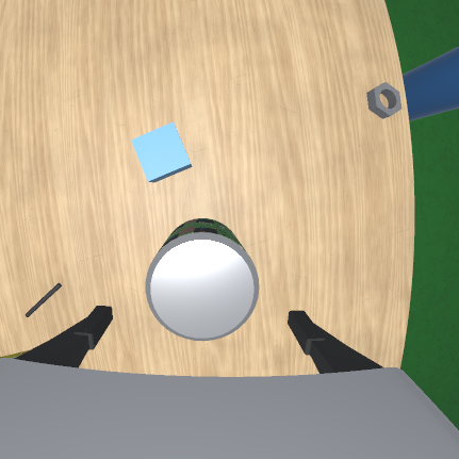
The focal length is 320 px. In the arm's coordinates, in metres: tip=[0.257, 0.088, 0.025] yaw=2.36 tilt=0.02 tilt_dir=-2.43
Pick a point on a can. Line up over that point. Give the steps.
Can: pixel (201, 281)
Going straight down, the gripper lands at: (200, 286)
Gap right in the image ≈ 0.000 m
Gap up in the image ≈ 0.003 m
Image right, in the arm's axes = (cos(yaw), sin(yaw)) = (cos(2.36), sin(2.36)) = (-0.710, 0.704)
Image up, in the arm's axes = (-sin(yaw), cos(yaw)) = (-0.704, -0.710)
Move = gap right × image right + gap up × image up = 0.000 × (-0.710, 0.704) + 0.003 × (-0.704, -0.710) = (-0.002, -0.002) m
Goal = tip + move = (0.257, 0.088) + (-0.002, -0.002) = (0.255, 0.086) m
Distance to move = √((-0.002)² + (-0.002)²) = 0.003 m
Lined up before moving (within 0.02 m)? 0.003 < 0.02, so yes
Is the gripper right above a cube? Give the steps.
Cube: pixel (161, 152)
Going straight down, the gripper lands at: (200, 286)
Gap right in the image ≈ -0.034 m
Gap up in the image ≈ 0.090 m
Image right, in the arm's axes = (cos(yaw), sin(yaw)) = (cos(2.36), sin(2.36)) = (-0.710, 0.704)
Image up, in the arm's axes = (-sin(yaw), cos(yaw)) = (-0.704, -0.710)
Move = gap right × image right + gap up × image up = -0.034 × (-0.710, 0.704) + 0.090 × (-0.704, -0.710) = (-0.039, -0.088) m
Goal = tip + move = (0.257, 0.088) + (-0.039, -0.088) = (0.218, 0.000) m
Distance to move = √((-0.039)² + (-0.088)²) = 0.096 m
Lined up (within 0.02 m)? 0.096 ≥ 0.02, so no
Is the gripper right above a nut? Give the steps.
Nut: pixel (390, 97)
Going straight down, the gripper lands at: (200, 286)
Gap right in the image ≈ 0.192 m
Gap up in the image ≈ 0.170 m
Image right, in the arm's axes = (cos(yaw), sin(yaw)) = (cos(2.36), sin(2.36)) = (-0.710, 0.704)
Image up, in the arm's axes = (-sin(yaw), cos(yaw)) = (-0.704, -0.710)
Move = gap right × image right + gap up × image up = 0.192 × (-0.710, 0.704) + 0.170 × (-0.704, -0.710) = (-0.256, 0.014) m
Goal = tip + move = (0.257, 0.088) + (-0.256, 0.014) = (0.001, 0.102) m
Distance to move = √((-0.256)² + 0.014²) = 0.256 m
Lined up (within 0.02 m)? 0.256 ≥ 0.02, so no
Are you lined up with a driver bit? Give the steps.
Driver bit: pixel (43, 299)
Going straight down, the gripper lands at: (200, 286)
Gap right in the image ≈ -0.169 m
Gap up in the image ≈ -0.055 m
Image right, in the arm's axes = (cos(yaw), sin(yaw)) = (cos(2.36), sin(2.36)) = (-0.710, 0.704)
Image up, in the arm's axes = (-sin(yaw), cos(yaw)) = (-0.704, -0.710)
Move = gap right × image right + gap up × image up = -0.169 × (-0.710, 0.704) + (-0.055) × (-0.704, -0.710) = (0.159, -0.080) m
Goal = tip + move = (0.257, 0.088) + (0.159, -0.080) = (0.416, 0.008) m
Distance to move = √(0.159² + (-0.080)²) = 0.178 m
Lined up (within 0.02 m)? 0.178 ≥ 0.02, so no
